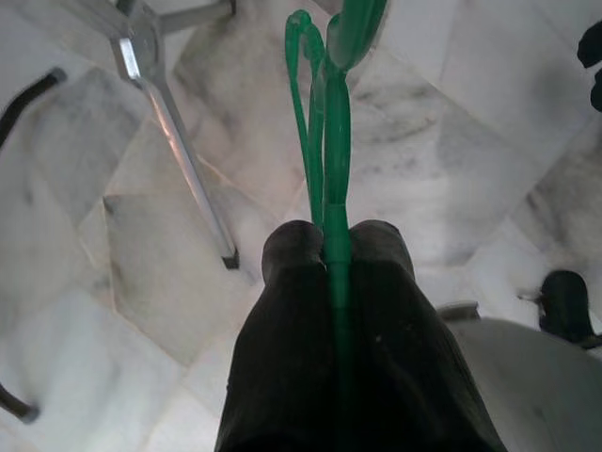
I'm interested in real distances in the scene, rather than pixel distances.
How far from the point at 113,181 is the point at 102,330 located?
0.876 ft

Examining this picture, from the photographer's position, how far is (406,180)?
627 mm

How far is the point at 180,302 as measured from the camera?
65.9 centimetres

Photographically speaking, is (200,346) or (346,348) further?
(200,346)

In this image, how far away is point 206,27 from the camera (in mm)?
662

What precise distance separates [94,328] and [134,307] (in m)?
0.086

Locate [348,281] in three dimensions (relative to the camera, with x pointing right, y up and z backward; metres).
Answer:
(0.009, -0.011, -0.073)

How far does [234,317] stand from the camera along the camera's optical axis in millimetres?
650

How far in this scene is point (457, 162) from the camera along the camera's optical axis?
62.0 cm

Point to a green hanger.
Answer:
(324, 113)

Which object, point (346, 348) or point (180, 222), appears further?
point (180, 222)

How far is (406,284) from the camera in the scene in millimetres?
68

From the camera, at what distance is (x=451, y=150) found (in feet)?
2.039

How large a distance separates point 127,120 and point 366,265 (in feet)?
2.313

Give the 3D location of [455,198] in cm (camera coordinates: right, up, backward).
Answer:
(25.3, 4.3, -62.0)

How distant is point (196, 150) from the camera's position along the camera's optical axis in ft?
2.169

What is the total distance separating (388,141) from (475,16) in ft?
0.812

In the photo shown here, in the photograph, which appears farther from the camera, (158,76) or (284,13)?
(284,13)
